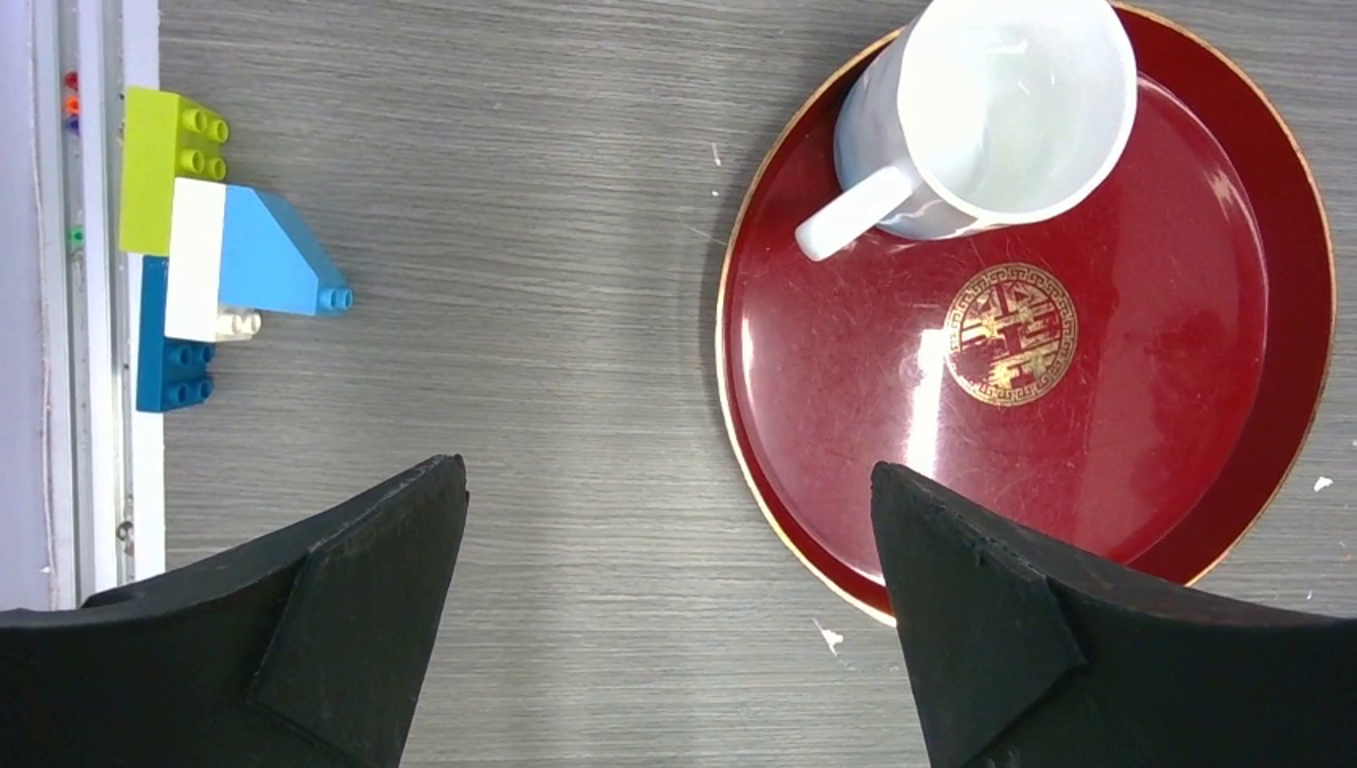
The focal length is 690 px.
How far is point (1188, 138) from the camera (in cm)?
33.8
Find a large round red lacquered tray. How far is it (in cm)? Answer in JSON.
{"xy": [1071, 360], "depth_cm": 34.6}
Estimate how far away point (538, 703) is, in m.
0.342
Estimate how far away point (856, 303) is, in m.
0.332
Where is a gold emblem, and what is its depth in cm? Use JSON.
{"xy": [1010, 312], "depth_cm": 33.9}
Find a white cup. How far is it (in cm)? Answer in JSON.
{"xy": [986, 116], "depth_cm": 30.8}
